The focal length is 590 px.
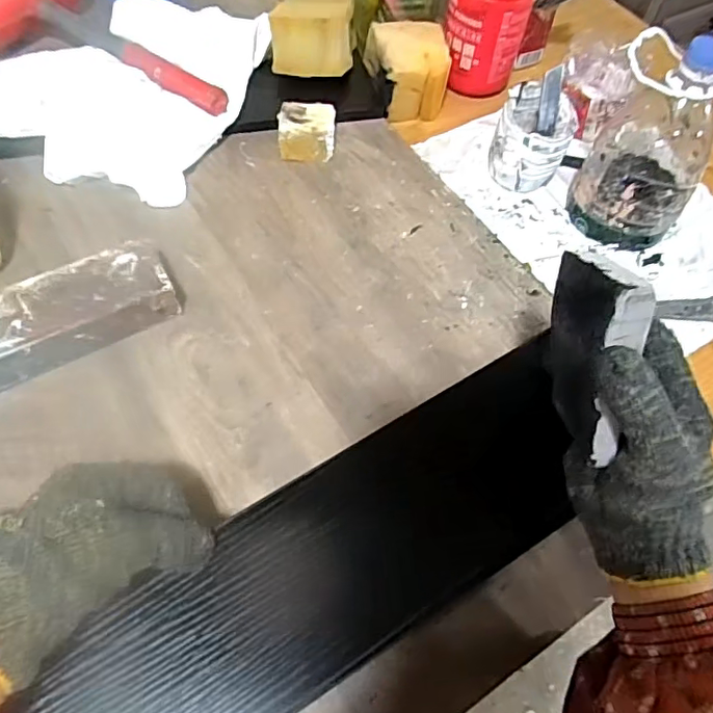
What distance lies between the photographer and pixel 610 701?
0.923 feet

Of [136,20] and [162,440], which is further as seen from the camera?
[136,20]

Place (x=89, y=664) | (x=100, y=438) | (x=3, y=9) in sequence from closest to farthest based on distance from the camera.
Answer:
(x=89, y=664)
(x=100, y=438)
(x=3, y=9)

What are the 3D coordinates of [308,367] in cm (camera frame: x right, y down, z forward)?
(-3.8, 0.8, 45.6)

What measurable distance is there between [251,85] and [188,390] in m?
0.337

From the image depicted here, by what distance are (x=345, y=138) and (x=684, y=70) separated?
0.305 metres

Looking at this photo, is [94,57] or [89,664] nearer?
[89,664]

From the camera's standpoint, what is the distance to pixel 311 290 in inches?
19.54

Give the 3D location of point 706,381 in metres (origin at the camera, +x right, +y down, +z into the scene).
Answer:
(0.301, 0.022, 0.506)

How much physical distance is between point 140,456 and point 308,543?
0.144m

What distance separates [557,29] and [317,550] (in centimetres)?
74.0

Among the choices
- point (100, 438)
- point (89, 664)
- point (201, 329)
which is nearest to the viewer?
point (89, 664)

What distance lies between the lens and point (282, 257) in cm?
51.2

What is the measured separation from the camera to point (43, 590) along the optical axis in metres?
0.244

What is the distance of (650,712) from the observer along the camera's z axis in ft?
0.887

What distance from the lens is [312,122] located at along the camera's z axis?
55.3cm

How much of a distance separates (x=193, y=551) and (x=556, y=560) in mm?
240

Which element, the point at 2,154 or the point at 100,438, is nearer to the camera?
the point at 100,438

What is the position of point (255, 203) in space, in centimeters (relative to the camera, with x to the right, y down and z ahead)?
(-9.4, -14.2, 54.3)

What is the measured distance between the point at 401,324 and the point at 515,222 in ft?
0.597

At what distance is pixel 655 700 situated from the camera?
0.897 feet

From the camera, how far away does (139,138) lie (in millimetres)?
549

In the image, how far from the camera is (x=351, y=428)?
43.2cm
